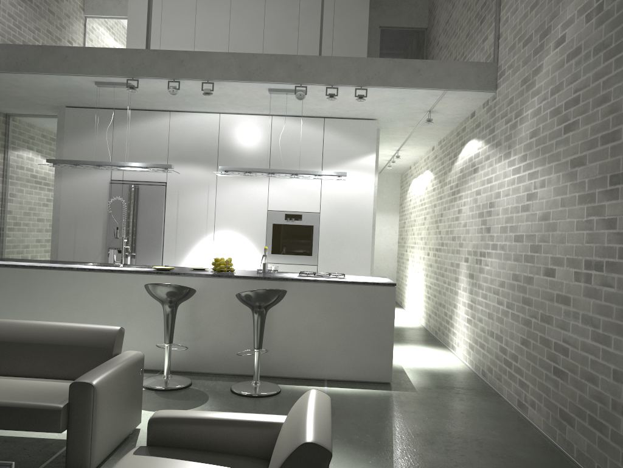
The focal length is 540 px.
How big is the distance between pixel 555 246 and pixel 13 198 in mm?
7373

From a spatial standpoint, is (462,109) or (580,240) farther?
(462,109)

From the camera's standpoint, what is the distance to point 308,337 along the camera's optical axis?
5.26 meters

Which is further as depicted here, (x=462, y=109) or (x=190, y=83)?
(x=462, y=109)

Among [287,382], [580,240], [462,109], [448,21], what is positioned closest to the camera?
[580,240]

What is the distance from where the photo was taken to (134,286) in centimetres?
531

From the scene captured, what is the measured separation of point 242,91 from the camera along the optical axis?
610 cm

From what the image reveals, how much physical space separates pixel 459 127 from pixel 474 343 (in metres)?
2.91

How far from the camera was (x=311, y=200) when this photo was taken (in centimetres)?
717

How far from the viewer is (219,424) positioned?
244cm

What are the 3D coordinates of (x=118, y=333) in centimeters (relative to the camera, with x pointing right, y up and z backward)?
(-131, -68, -367)

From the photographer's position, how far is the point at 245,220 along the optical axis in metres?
7.19

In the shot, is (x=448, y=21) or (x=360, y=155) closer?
(x=360, y=155)

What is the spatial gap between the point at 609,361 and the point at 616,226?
80 centimetres

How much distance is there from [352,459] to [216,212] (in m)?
4.44

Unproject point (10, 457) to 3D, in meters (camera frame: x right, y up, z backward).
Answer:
(-1.79, -1.32, -3.20)

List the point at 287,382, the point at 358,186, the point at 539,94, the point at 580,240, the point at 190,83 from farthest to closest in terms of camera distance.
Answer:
the point at 358,186
the point at 190,83
the point at 287,382
the point at 539,94
the point at 580,240

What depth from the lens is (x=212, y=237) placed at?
7.20 metres

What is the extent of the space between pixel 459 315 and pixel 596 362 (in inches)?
135

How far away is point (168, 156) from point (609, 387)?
5.81 m

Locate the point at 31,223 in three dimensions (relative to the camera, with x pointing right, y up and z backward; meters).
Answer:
(-4.11, 0.15, -7.93)

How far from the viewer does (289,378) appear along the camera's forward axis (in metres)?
5.27

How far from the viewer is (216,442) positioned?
7.99 feet
